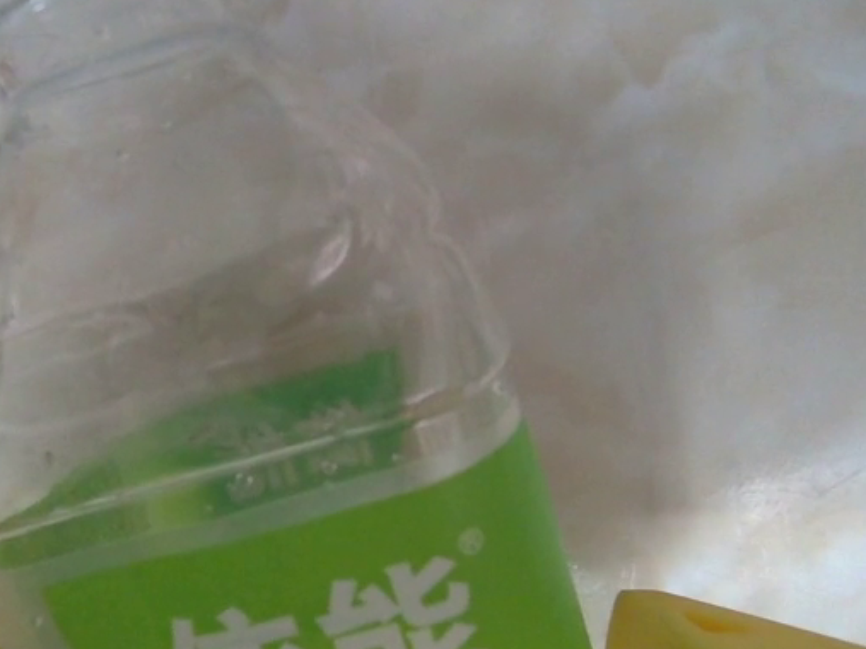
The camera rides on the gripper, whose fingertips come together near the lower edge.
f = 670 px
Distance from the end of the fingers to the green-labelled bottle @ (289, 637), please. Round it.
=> 0.04 m
